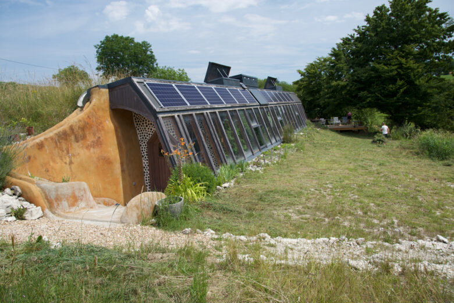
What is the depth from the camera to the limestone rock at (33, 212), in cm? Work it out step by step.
Edge pixels: (23, 217), (42, 211)
True size parallel to the image plane ≈ 36.8 cm
Size in the image = √((42 - 23)² + (217 - 211)²) = 20 px
Focal length ≈ 270 px
Depth = focal length × true size / size in the image = 270 × 36.8 / 20 = 496.8 cm
